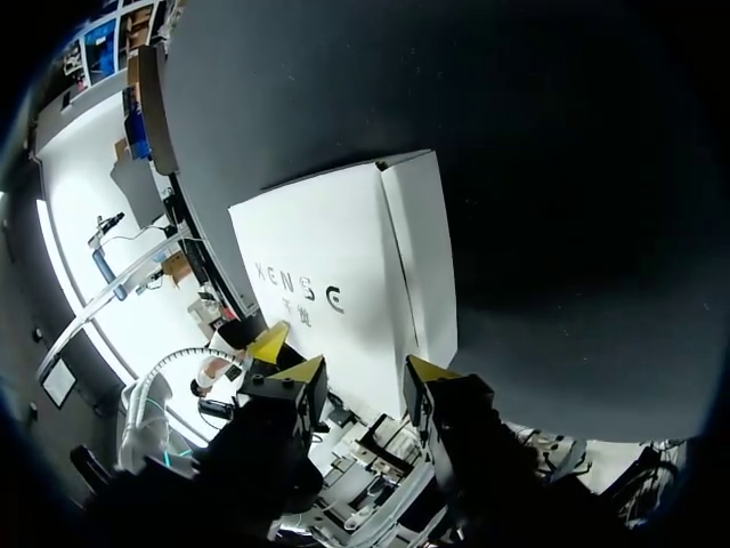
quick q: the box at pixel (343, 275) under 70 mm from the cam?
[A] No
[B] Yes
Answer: A
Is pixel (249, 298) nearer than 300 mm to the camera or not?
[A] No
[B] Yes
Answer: A
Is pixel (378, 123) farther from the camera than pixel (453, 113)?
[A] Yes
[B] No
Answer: A
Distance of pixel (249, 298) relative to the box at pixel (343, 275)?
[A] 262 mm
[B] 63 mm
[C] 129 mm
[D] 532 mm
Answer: D
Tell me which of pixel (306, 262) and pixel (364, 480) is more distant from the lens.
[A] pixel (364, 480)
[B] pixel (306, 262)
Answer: A
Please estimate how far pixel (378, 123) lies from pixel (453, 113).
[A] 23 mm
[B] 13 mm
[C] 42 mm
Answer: C
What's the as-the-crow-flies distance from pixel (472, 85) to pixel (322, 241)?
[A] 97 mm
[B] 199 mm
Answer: A
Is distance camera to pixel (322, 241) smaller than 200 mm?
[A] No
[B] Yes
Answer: B
